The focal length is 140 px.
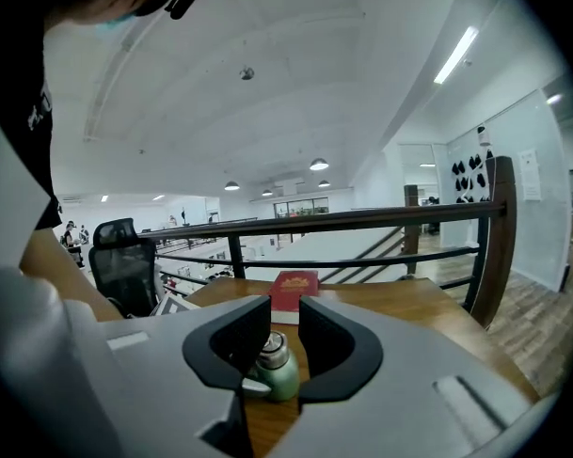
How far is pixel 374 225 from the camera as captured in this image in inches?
21.17

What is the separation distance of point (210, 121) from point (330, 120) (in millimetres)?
3142

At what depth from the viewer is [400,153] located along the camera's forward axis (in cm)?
226.1

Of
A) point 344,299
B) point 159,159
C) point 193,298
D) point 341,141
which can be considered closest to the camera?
point 344,299

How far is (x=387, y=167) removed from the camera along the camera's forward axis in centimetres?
244.0

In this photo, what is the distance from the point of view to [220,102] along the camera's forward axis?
2233 mm

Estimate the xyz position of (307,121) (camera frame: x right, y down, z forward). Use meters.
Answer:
(0.562, -2.879, 3.243)

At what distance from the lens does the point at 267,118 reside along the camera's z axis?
2.992 metres

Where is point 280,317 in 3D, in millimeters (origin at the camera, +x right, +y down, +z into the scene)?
(-15, 246, 357)

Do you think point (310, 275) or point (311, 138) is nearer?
point (310, 275)

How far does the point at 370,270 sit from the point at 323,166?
3.067 m

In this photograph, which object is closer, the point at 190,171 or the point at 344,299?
the point at 344,299

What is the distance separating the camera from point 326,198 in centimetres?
647.5

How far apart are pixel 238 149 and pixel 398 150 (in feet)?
14.942

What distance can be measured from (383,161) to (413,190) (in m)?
1.449

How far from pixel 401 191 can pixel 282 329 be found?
318.1 cm

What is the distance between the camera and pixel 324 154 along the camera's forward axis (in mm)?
5176

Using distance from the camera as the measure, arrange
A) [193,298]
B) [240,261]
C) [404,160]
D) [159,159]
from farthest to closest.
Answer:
[159,159] > [404,160] > [240,261] > [193,298]

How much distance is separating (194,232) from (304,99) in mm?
3437

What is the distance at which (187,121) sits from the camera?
8.203 feet

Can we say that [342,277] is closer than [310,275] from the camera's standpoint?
No

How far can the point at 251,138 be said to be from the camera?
379.9cm

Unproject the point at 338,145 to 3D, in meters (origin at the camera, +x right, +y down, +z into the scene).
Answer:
(1.874, -3.018, 4.509)
